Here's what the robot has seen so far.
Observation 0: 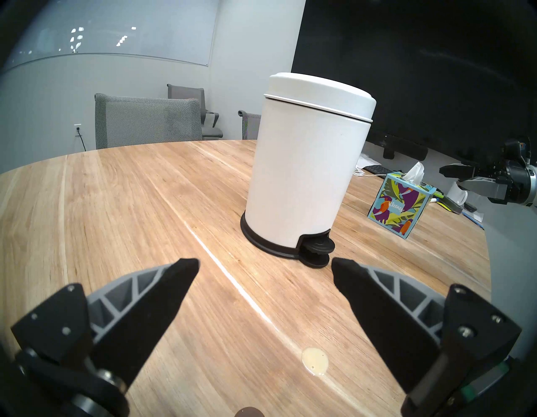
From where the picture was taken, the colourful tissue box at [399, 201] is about 19 inches away.
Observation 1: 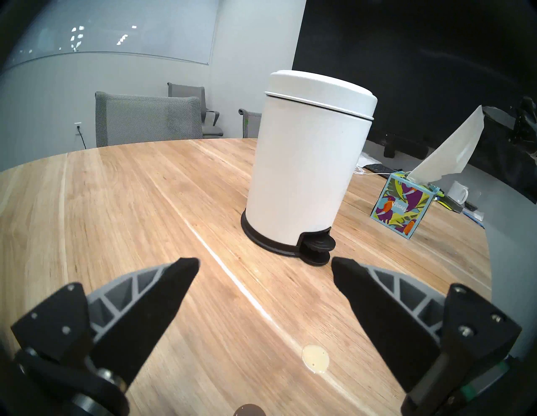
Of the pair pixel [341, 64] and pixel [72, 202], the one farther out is pixel [341, 64].
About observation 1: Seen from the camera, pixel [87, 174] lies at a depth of 18 inches.
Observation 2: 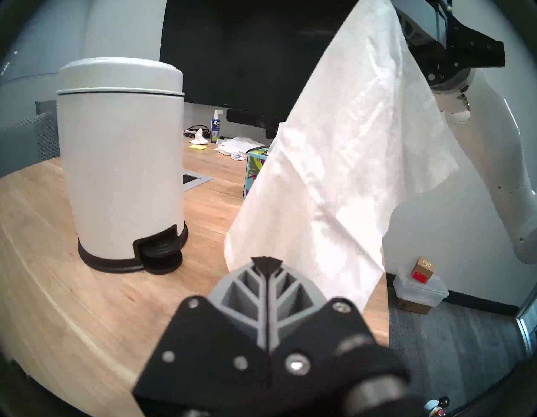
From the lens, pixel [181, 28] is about 43 inches away.
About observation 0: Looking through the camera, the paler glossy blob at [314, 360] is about 8 inches away.
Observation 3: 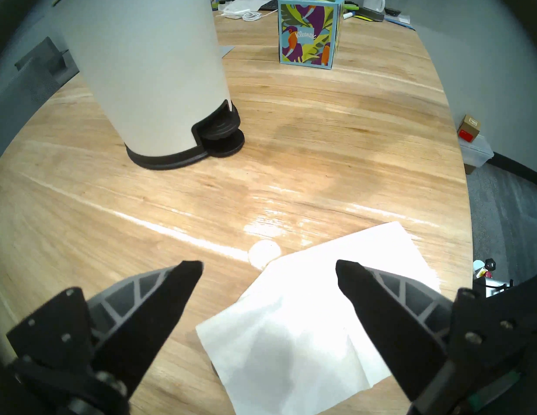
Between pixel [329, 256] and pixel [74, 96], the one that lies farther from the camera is pixel [74, 96].
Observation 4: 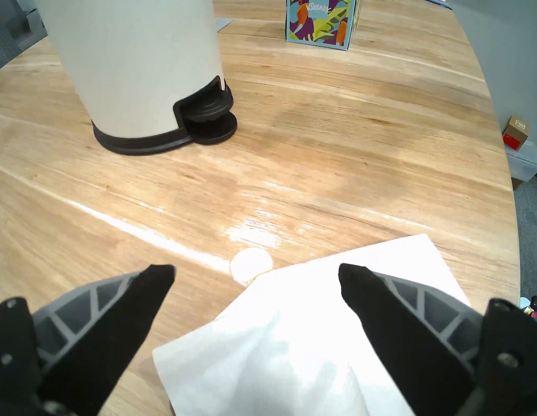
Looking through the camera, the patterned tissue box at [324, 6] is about 15 inches away.
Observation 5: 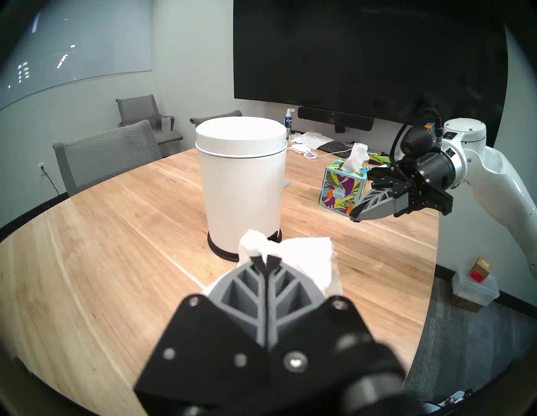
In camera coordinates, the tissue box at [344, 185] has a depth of 22 inches.
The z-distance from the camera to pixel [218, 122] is 15 inches.
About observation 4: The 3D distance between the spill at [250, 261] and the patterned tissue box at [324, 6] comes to 16 inches.
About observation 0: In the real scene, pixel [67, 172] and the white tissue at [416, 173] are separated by 35 inches, point to point.
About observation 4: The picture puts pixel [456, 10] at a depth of 33 inches.
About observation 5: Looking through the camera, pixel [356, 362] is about 2 inches away.
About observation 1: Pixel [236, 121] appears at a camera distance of 85 inches.
